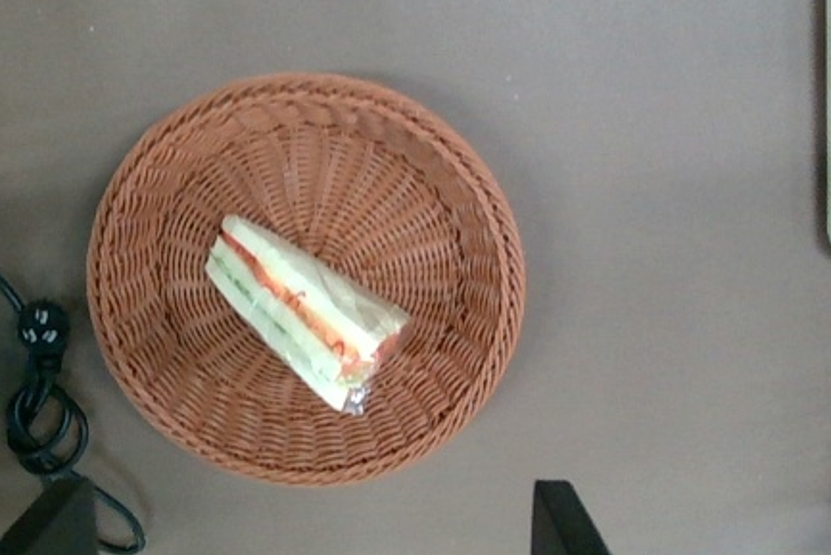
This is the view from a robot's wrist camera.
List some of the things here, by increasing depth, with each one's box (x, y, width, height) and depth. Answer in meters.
1. wrapped sandwich: [205, 215, 204, 200]; 0.450 m
2. brown wicker basket: [88, 73, 436, 411]; 0.519 m

